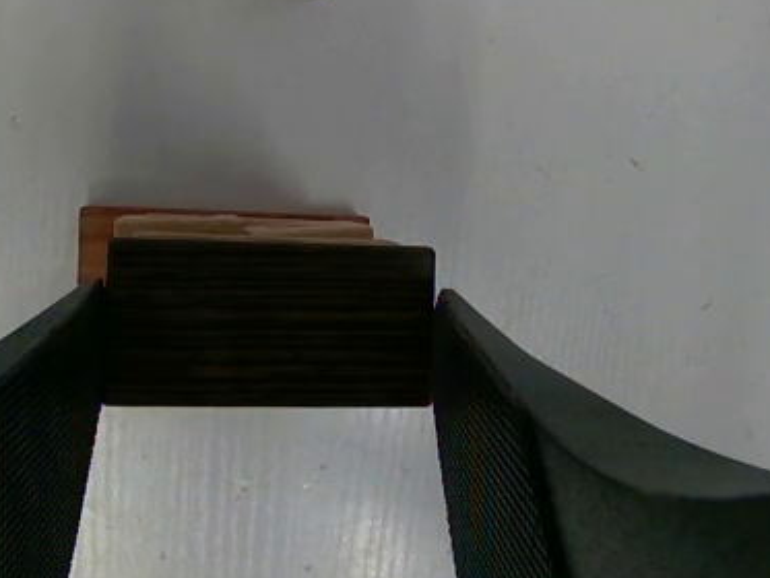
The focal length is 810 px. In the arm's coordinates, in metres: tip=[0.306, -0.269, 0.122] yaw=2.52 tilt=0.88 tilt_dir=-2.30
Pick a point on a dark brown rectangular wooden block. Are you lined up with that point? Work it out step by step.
Dark brown rectangular wooden block: at (269, 320)
Where the gripper would land if lowered straight down: (268, 305)
Error right in the image ≈ 0.000 m
Error up in the image ≈ -0.003 m
Image right, in the arm's axes = (cos(yaw), sin(yaw)) = (cos(2.52), sin(2.52)) = (-0.813, 0.582)
Image up, in the arm's axes = (-sin(yaw), cos(yaw)) = (-0.582, -0.813)
Move = error right × image right + error up × image up = 0.000 × (-0.813, 0.582) + (-0.003) × (-0.582, -0.813) = (0.002, 0.002) m
New position = tip + move = (0.306, -0.269) + (0.002, 0.002) = (0.308, -0.267) m
Distance to move = √(0.002² + 0.002²) = 0.003 m
Lined up (within 0.02 m)? 0.003 < 0.02, so yes
